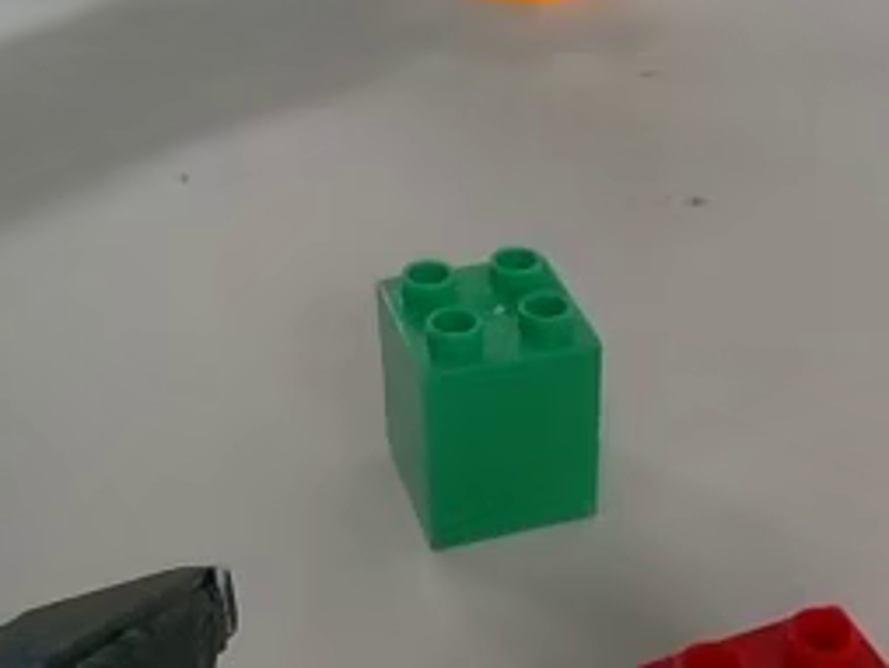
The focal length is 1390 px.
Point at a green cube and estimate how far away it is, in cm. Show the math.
Location: (491, 344)
Opposite edges: (476, 267), (515, 530)
Size in pixels = √((515 - 476)² + (530 - 267)²) = 266 px
Actual size ≈ 4.5 cm
Distance from the camera = focal length · actual size / size in pixels = 1390 · 4.5 / 266 = 23.5 cm
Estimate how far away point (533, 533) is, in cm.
24.1
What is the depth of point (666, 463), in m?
0.26
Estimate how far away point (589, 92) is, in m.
0.39
